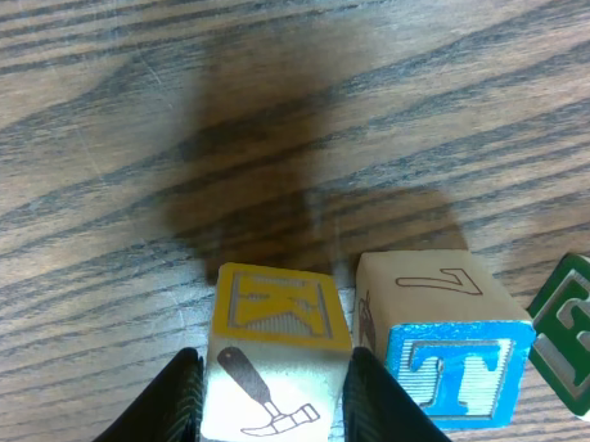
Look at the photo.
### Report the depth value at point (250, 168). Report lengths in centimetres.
Approximately 9.8 cm.

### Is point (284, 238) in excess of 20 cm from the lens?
No.

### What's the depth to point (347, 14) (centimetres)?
Approximately 8.7 cm.

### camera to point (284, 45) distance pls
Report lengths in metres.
Approximately 0.088 m.

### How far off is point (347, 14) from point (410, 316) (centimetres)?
Approximately 6.3 cm.

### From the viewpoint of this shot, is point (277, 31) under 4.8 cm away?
No.

